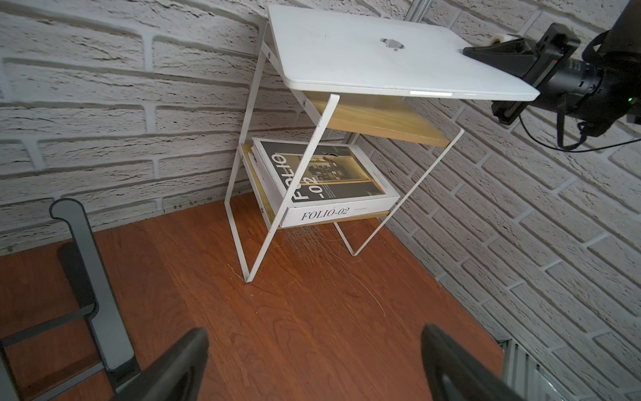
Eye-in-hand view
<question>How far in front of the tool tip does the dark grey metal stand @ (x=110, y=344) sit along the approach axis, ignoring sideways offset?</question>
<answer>11.5 centimeters</answer>
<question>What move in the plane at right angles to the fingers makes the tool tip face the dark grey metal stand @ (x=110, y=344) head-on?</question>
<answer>Left by 25.8 centimeters, down by 18.4 centimeters</answer>
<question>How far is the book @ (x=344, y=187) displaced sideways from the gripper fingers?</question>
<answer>Right by 5.2 centimeters</answer>
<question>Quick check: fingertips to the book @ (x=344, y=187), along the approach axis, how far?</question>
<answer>32.1 centimeters</answer>
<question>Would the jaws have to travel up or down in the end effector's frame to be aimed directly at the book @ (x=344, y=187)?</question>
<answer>Down</answer>
